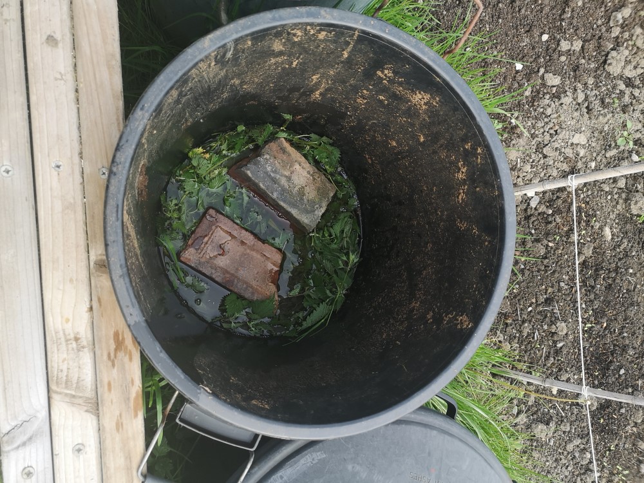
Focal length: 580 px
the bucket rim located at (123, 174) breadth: 0.45 meters.
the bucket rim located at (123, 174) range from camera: 0.58 meters.
